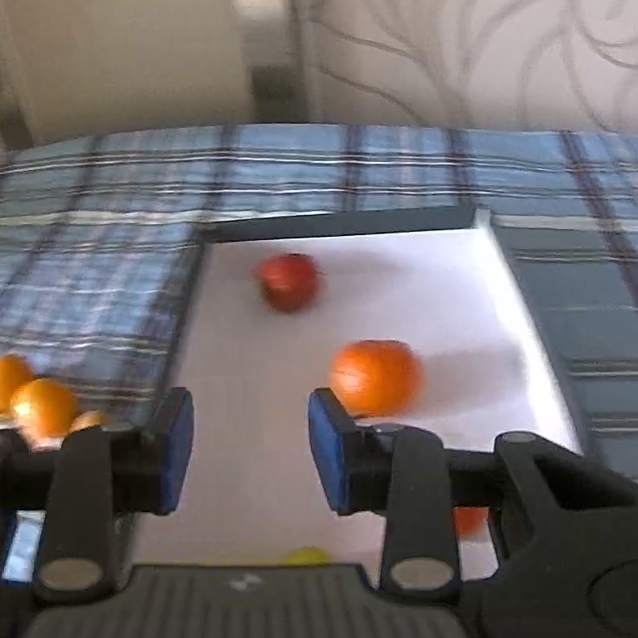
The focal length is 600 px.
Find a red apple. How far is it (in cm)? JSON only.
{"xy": [289, 279], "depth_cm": 32.8}
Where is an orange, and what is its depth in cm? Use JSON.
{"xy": [374, 377], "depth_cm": 25.1}
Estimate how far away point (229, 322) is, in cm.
33.8
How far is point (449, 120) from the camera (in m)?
0.622
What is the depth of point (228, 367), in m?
0.310
